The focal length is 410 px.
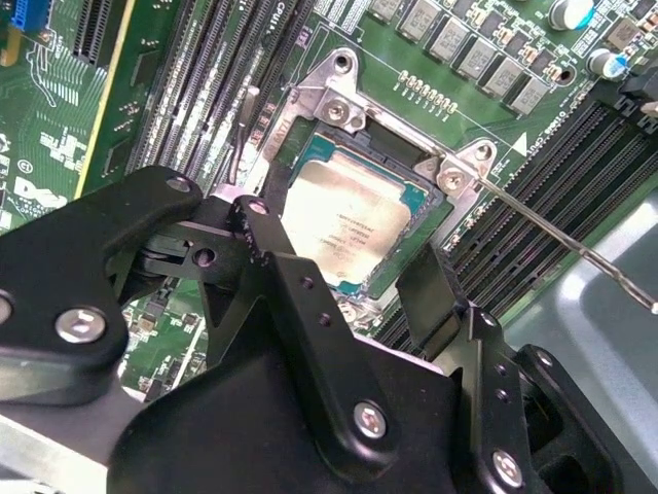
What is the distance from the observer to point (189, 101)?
0.434 feet

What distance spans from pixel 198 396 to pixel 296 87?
0.10 metres

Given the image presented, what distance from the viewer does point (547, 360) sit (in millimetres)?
108

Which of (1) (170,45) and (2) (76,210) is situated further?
(1) (170,45)

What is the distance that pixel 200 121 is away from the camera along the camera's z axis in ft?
0.45

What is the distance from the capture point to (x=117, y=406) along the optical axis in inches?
2.30

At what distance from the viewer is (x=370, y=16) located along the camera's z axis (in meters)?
0.12

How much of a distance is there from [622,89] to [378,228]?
85mm

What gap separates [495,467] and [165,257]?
3.30 inches

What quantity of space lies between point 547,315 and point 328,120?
0.391ft

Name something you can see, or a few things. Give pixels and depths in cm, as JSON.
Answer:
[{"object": "metal-framed socket", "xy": [334, 102], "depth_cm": 12.8}, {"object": "thin socket lever", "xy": [575, 247], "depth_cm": 15.2}]

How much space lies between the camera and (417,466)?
6.7 cm

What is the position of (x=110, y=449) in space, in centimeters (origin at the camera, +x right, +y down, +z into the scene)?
(-2.9, 2.7, 5.3)

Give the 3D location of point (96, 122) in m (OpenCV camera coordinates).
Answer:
(-0.060, -0.032, 0.105)

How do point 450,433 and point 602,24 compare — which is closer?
point 450,433

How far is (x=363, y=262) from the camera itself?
158 millimetres

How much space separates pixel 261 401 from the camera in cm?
6.5

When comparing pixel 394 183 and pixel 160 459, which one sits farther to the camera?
pixel 394 183
